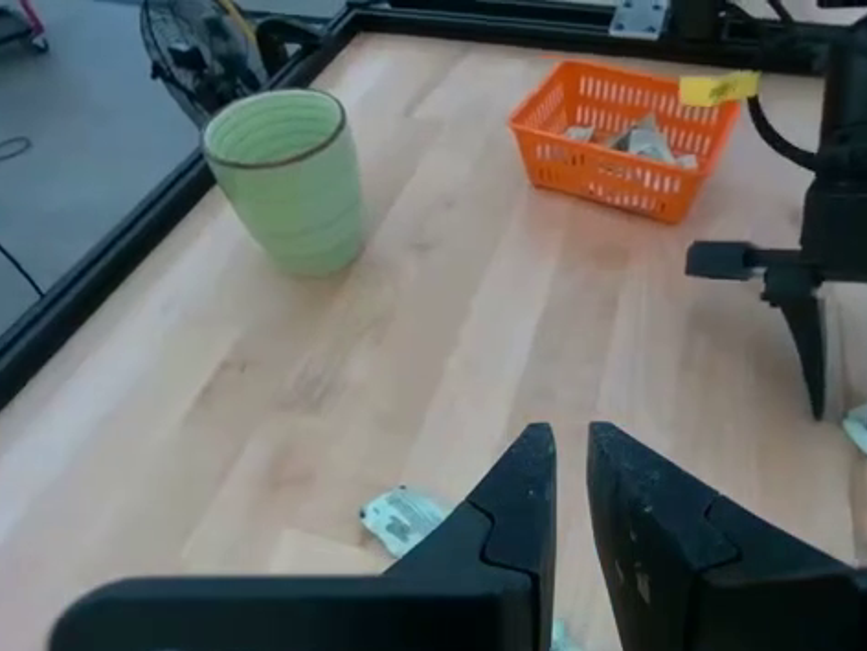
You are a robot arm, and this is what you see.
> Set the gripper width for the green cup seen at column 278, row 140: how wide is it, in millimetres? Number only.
78
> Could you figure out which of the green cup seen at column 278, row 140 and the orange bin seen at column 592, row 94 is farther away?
orange bin
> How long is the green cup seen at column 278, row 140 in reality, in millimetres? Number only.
119
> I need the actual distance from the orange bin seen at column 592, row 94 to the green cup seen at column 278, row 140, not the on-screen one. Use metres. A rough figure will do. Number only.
0.26
